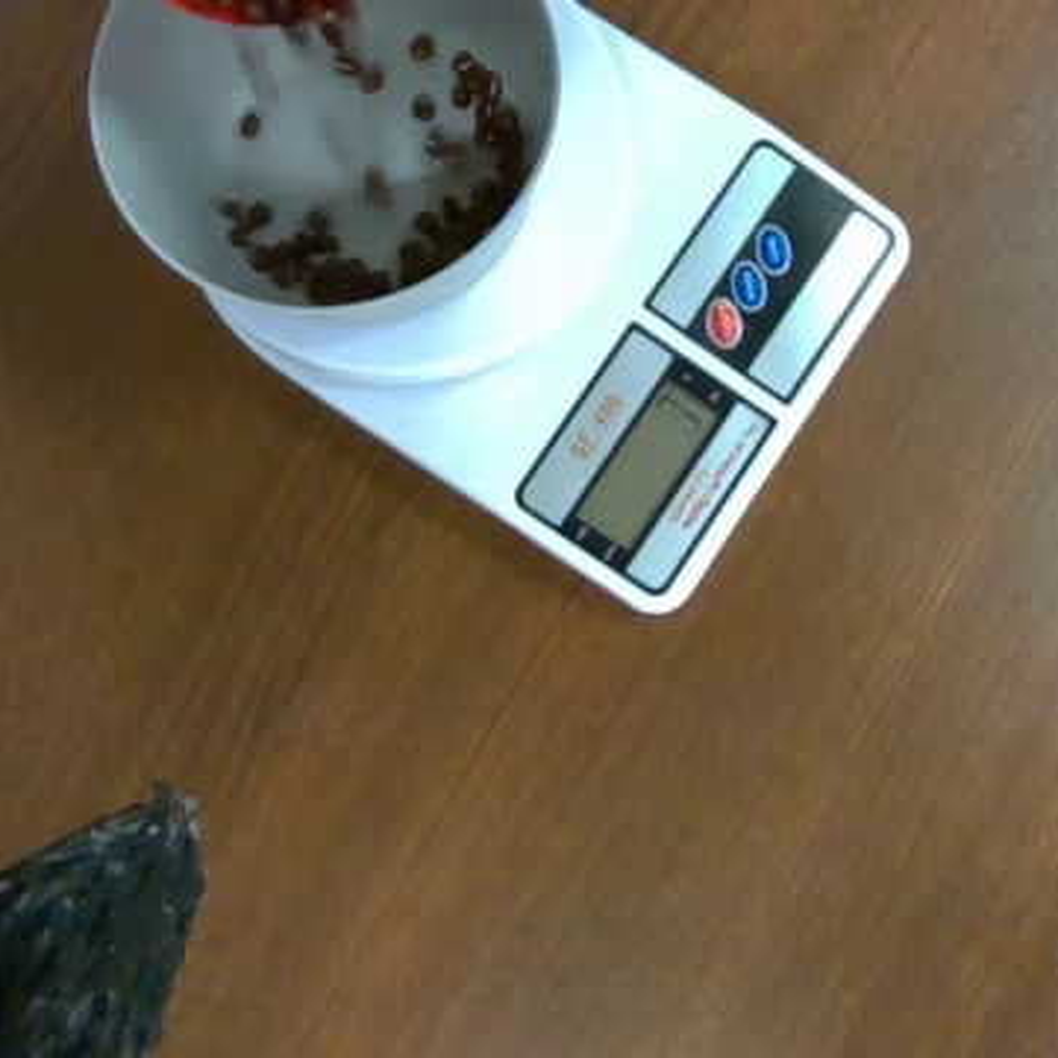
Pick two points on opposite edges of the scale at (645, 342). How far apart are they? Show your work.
Actual span: about 15.2 cm
Edges: (431, 471), (694, 77)
Span in the image = sqrt((694 - 431)^2 + (471 - 77)^2) = 474 px
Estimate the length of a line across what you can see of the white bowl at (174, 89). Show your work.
Actual span: about 11.4 cm
Edges: (98, 161), (539, 161)
Span in the image = 539 - 98 = 441 px
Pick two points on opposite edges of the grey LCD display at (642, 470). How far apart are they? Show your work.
Actual span: about 5.1 cm
Edges: (600, 533), (693, 397)
Span in the image = sqrt((693 - 600)^2 + (533 - 397)^2) = 165 px
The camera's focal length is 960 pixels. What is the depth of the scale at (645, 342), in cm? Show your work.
Depth = focal length * actual span / span in the image = 960 * 15.2 / 474 = 30.8 cm
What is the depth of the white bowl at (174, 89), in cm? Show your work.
Depth = focal length * actual span / span in the image = 960 * 11.4 / 441 = 24.8 cm
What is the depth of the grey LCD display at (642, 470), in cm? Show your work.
Depth = focal length * actual span / span in the image = 960 * 5.1 / 165 = 29.7 cm
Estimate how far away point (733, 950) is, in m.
0.300
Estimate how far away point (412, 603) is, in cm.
31.1
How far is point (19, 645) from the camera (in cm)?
30.9
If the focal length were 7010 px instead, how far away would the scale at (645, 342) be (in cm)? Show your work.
Depth = focal length * actual span / span in the image = 7010 * 15.2 / 474 = 224.8 cm
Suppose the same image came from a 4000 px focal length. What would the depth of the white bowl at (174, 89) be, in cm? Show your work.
Depth = focal length * actual span / span in the image = 4000 * 11.4 / 441 = 103.4 cm
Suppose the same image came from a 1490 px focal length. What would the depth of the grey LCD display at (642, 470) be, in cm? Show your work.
Depth = focal length * actual span / span in the image = 1490 * 5.1 / 165 = 46.1 cm
